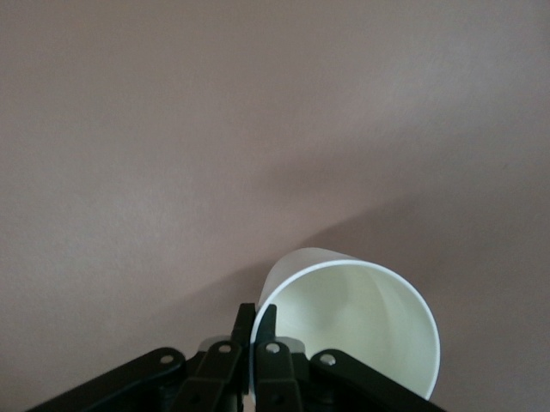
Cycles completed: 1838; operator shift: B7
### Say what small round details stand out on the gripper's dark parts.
Silver screw heads

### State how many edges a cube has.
A cube has 12 edges.

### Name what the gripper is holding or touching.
A white cup

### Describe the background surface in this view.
Plain, smooth, greyish-beige surface

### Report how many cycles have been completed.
1838 cycles

### What's the depth of the spot at (400, 177) in this frame?
26.5 cm or so.

### how far the spot at (249, 360) from the cup at (357, 322)
Looks like 8.7 cm.

